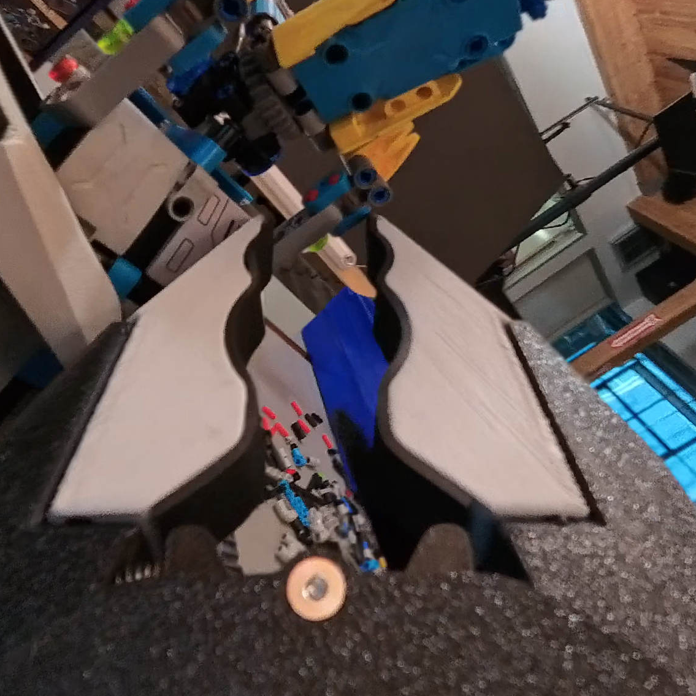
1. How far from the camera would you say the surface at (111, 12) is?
The camera is 376 millimetres from the surface at (111, 12).
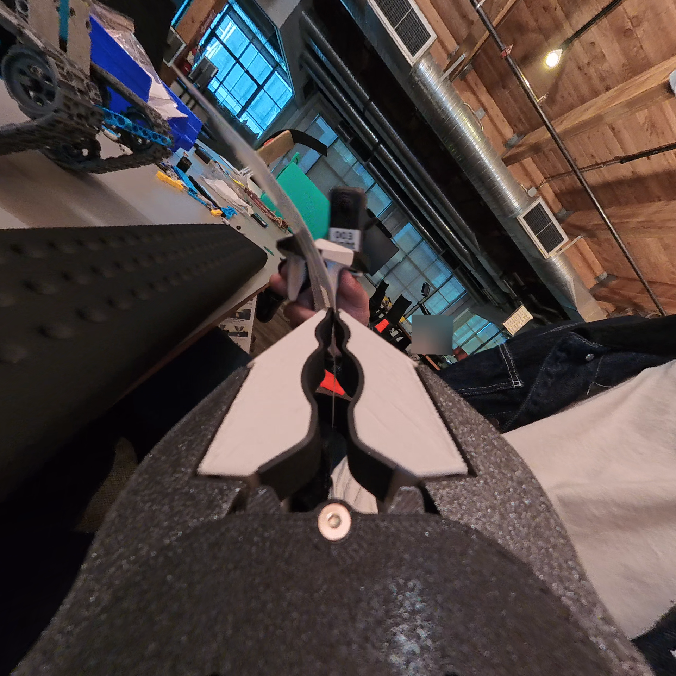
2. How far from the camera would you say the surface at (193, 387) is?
The camera is 326 millimetres from the surface at (193, 387).
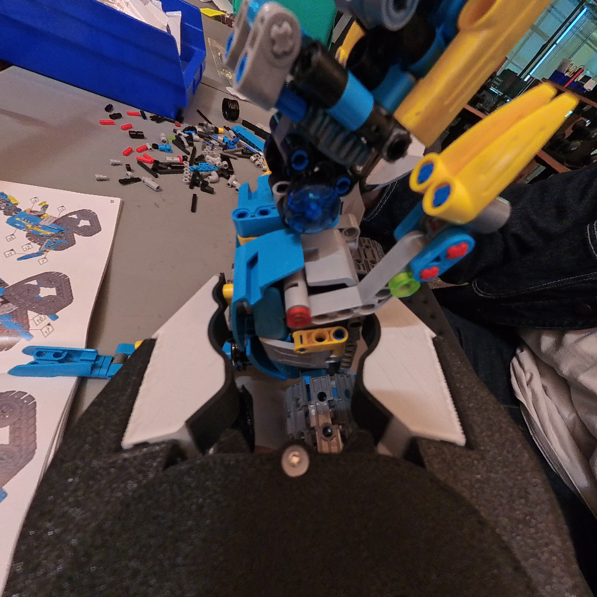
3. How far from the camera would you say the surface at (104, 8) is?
The camera is 286 millimetres from the surface at (104, 8).
